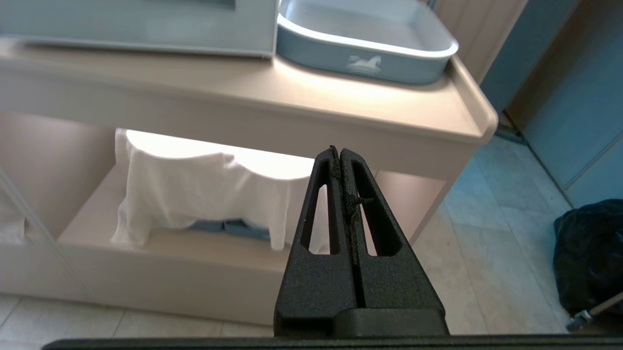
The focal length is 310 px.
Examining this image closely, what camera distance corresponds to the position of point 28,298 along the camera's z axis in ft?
3.368

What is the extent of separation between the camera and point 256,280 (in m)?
0.840

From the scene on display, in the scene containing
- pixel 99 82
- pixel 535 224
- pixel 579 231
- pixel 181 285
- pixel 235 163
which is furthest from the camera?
pixel 535 224

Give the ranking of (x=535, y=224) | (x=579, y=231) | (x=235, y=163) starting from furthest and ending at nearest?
(x=535, y=224) → (x=579, y=231) → (x=235, y=163)

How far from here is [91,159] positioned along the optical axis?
0.851 metres

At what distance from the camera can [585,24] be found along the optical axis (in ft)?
6.113

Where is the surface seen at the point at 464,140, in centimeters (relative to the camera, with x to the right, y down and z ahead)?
(22.9, -5.5, 48.1)

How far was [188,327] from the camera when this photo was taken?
1038 millimetres

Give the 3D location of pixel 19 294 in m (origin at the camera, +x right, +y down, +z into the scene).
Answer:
(-0.920, 0.373, 0.997)

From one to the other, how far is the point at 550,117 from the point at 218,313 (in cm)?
223.8

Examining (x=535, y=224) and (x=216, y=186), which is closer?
(x=216, y=186)

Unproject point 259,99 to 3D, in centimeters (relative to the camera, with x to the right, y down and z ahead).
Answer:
(-7.5, -10.9, 45.3)

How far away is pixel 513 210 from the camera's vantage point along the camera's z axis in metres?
1.688

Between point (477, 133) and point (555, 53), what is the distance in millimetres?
2176

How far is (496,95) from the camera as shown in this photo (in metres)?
2.136

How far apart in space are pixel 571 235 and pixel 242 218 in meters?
1.454

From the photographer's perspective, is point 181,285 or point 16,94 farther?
point 181,285

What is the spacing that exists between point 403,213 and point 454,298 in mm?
787

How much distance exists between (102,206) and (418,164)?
0.813 metres

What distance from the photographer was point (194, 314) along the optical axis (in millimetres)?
1025

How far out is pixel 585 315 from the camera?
1.245m

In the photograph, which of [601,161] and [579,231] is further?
[601,161]

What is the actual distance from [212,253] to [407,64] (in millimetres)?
629
